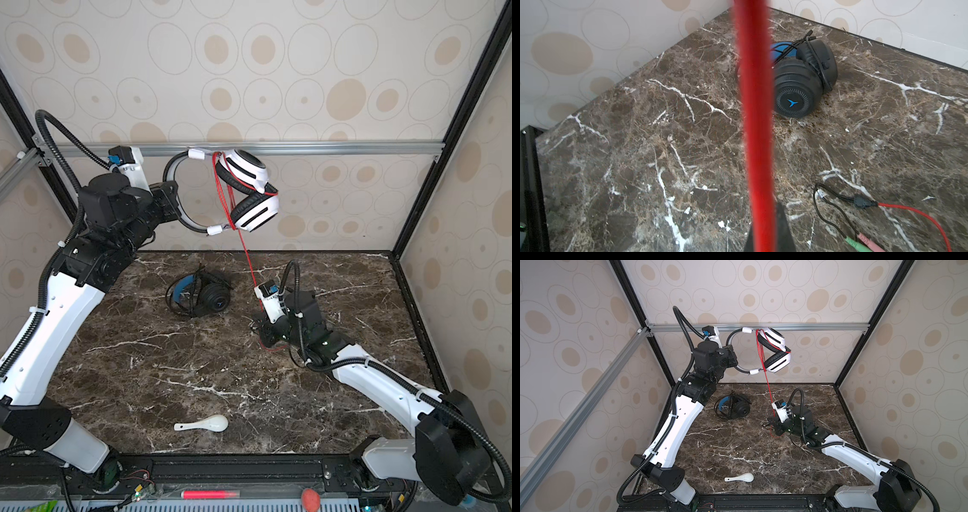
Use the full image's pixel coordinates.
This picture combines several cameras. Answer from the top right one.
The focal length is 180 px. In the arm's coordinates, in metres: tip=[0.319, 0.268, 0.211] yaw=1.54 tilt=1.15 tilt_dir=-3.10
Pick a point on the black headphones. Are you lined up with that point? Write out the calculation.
Black headphones: at (803, 79)
Spot straight below the gripper: (791, 245)
Error right in the image ≈ 0.041 m
Error up in the image ≈ 0.196 m
Image right, in the arm's axes = (cos(yaw), sin(yaw)) = (cos(1.54), sin(1.54)) = (0.031, 1.000)
Image up, in the arm's axes = (-sin(yaw), cos(yaw)) = (-1.000, 0.031)
Move = error right · image right + error up · image up = 0.041 · (0.031, 1.000) + 0.196 · (-1.000, 0.031) = (-0.195, 0.047) m
Goal = tip + move = (0.319, 0.268) + (-0.195, 0.047) = (0.124, 0.315) m
Length of the move = √((-0.195)² + 0.047²) = 0.201 m
Lined up (within 0.02 m)? 0.201 ≥ 0.02, so no
